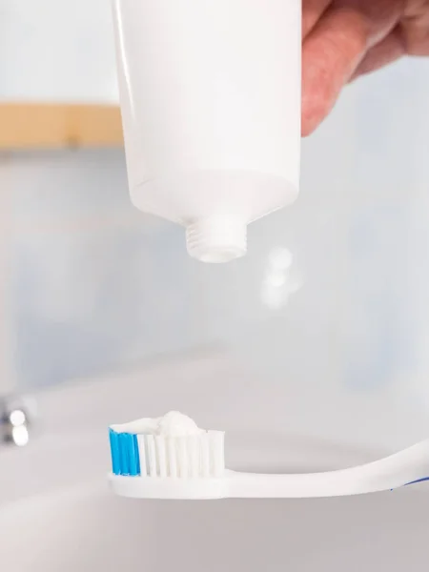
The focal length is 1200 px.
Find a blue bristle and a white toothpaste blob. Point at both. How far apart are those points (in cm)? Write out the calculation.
Blue bristle: at (114, 452), depth ~ 27.9 cm
White toothpaste blob: at (162, 426), depth ~ 28.1 cm
Offset across the image ~ 1.3 cm
Depth offset = 28.1 - 27.9 = 0.2 cm
Distance = sqrt(offset across the image**2 + depth offset**2) = sqrt(1.3**2 + 0.2**2) = 1.3 cm
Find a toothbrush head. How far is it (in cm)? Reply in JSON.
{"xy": [165, 460], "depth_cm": 27.3}
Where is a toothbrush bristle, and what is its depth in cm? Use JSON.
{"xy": [171, 456], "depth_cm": 27.2}
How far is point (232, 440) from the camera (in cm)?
37.3
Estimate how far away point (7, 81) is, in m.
0.39
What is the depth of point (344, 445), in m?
0.36
